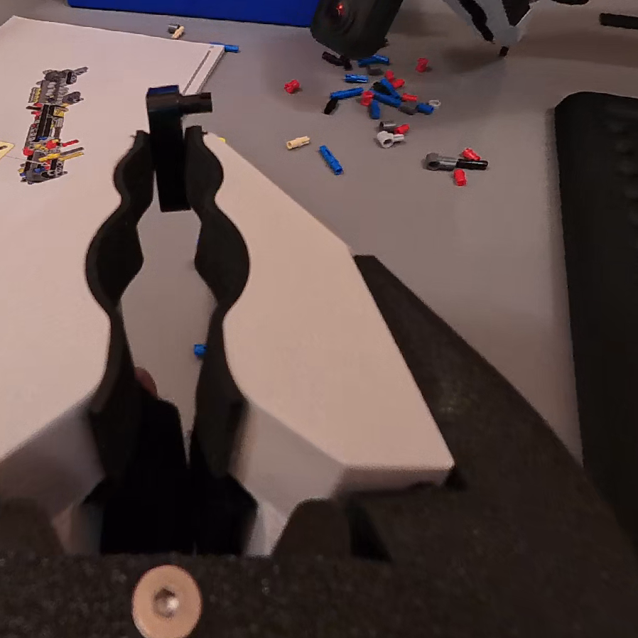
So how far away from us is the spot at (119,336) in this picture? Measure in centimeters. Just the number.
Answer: 7.8
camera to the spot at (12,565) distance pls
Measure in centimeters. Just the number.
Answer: 5.2
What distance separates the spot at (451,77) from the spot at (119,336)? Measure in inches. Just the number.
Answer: 16.2
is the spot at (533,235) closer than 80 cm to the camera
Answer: Yes.
